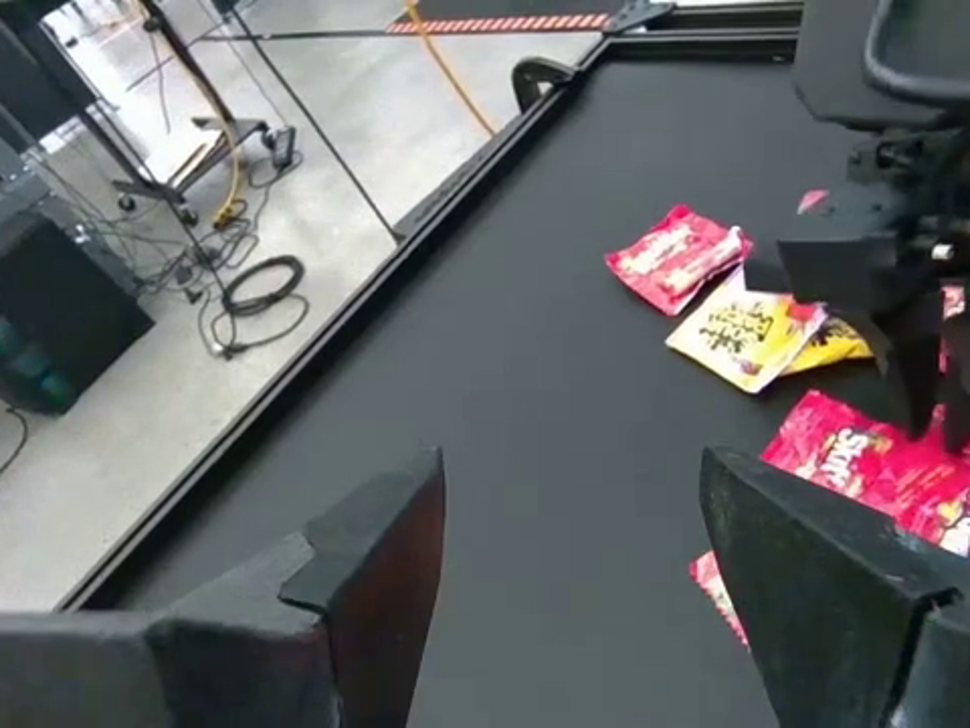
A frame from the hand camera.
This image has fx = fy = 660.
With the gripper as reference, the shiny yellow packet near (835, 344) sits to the right.
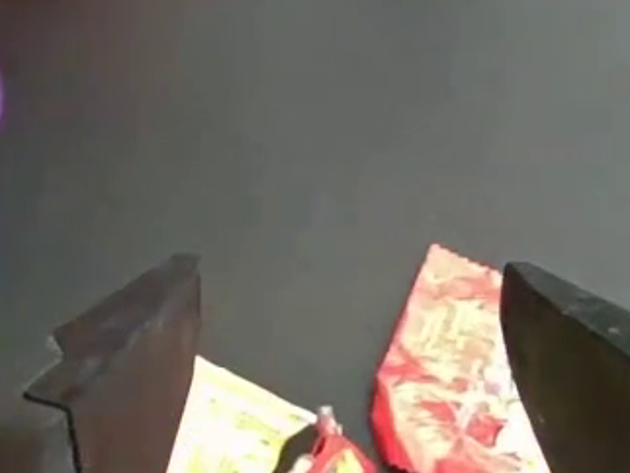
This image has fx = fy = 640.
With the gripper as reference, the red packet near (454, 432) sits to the right.
